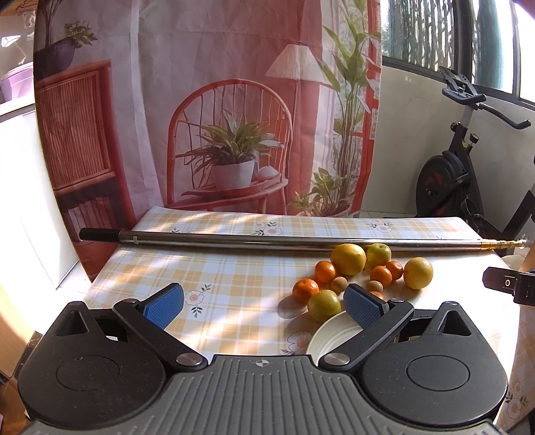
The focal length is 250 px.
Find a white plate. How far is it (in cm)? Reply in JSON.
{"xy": [340, 327], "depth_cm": 30.7}
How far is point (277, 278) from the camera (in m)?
0.414
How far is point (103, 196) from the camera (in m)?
0.556
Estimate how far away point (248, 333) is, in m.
0.319
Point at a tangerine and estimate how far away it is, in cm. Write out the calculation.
Position in the image: (305, 287)
Opposite edges: (295, 298), (314, 280)
Size in pixels = √((314 - 295)² + (298 - 280)²) = 26 px
Real size ≈ 3.9 cm
Depth = focal length · real size / size in pixels = 250 · 3.9 / 26 = 37.5 cm
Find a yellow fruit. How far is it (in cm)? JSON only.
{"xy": [348, 257], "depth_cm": 39.3}
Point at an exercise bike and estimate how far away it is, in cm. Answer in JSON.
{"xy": [446, 186], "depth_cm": 106.5}
